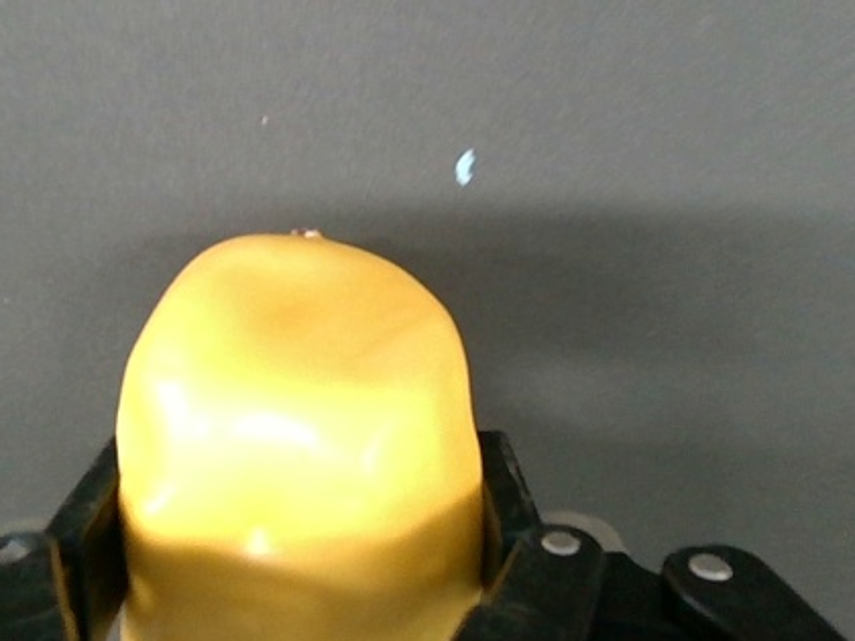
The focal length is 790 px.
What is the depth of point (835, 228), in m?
0.167
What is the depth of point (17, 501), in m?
0.182
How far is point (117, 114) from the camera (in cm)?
16.8
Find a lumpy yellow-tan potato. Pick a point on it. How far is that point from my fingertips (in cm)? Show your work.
Where the fingertips would meet: at (311, 502), depth ~ 16.4 cm
Lumpy yellow-tan potato: at (298, 434), depth ~ 12.0 cm
Forward = object depth - fingertip depth = 12.0 - 16.4 = -4.4 cm
Right of the fingertips ~ 0.1 cm
Down from the fingertips ~ -2.7 cm
Distance = sqrt(forward**2 + right**2 + down**2) = sqrt((-4.4)**2 + 0.1**2 + (-2.7)**2) = 5.2 cm
